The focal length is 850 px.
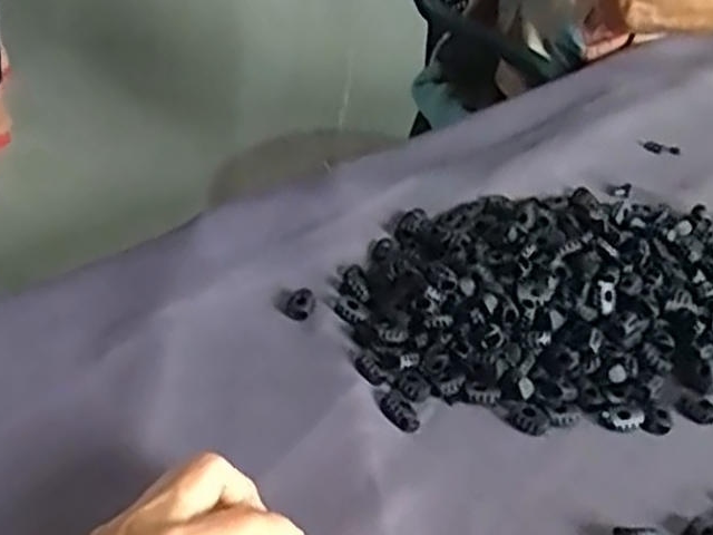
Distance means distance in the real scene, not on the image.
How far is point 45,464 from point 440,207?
354 millimetres

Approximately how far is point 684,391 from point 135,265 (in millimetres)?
353

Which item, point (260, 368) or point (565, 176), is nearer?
point (260, 368)

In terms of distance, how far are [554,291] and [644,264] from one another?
0.082 meters

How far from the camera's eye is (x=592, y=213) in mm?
647

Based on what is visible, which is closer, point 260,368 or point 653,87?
point 260,368

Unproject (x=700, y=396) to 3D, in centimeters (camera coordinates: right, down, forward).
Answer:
(20.9, 7.8, 52.5)

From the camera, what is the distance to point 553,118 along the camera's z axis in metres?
0.825

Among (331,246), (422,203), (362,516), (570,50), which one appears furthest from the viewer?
(570,50)

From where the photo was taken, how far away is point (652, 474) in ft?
1.574

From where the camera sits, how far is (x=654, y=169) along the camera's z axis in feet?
2.527

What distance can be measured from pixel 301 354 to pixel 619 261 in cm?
24.0

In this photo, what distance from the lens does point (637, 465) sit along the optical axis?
0.483m

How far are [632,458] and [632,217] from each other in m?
0.228

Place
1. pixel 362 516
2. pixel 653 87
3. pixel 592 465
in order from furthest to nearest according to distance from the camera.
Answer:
pixel 653 87 > pixel 592 465 > pixel 362 516

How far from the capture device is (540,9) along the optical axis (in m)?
1.022

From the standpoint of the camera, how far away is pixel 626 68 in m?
0.952

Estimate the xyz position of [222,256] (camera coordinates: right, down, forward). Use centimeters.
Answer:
(-8.9, -0.7, 56.5)

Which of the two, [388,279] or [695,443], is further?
[388,279]

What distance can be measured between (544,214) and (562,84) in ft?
0.990

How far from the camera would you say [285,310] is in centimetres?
54.9

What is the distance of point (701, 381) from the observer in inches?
20.75

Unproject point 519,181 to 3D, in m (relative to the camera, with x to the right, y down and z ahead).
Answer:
(0.136, -0.072, 0.716)
